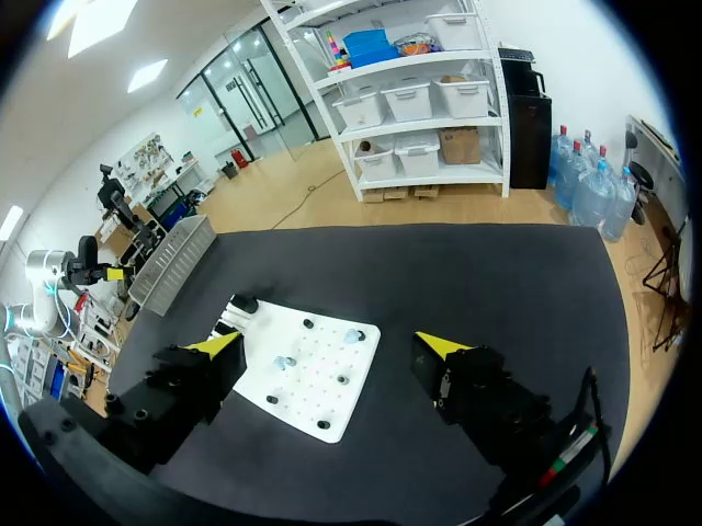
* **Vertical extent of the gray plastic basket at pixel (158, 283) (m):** 0.082
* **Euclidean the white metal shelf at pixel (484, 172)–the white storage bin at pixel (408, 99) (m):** 0.701
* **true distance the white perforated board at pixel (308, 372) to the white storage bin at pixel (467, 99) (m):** 1.388
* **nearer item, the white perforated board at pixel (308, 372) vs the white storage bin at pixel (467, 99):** white perforated board
